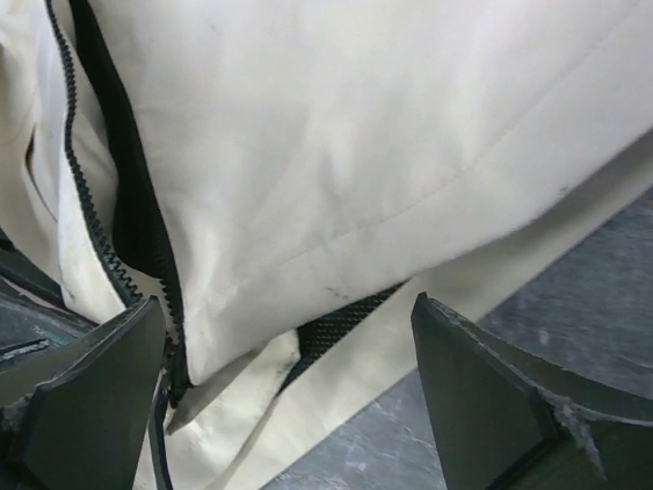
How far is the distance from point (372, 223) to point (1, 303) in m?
0.14

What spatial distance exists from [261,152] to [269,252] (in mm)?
45

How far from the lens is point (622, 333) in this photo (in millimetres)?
159

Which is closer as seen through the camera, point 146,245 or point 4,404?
point 4,404

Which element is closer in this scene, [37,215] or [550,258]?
[550,258]

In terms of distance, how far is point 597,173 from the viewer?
161 mm

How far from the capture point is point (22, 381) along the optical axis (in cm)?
8.3

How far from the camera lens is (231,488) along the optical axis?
0.23m

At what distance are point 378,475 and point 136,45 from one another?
237 millimetres

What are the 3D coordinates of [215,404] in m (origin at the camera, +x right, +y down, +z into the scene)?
(-0.052, 0.074, 0.227)

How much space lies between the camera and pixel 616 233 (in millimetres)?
161

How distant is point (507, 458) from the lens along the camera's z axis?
88 millimetres

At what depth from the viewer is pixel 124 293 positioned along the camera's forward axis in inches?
6.79

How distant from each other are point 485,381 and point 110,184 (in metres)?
0.18

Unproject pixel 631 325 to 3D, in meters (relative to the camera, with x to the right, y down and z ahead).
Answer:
(0.092, 0.025, 0.158)

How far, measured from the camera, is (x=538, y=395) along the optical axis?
0.08 m

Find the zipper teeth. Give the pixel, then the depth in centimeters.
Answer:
(79, 180), 18.3 centimeters

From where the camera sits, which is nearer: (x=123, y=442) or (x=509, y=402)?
(x=509, y=402)
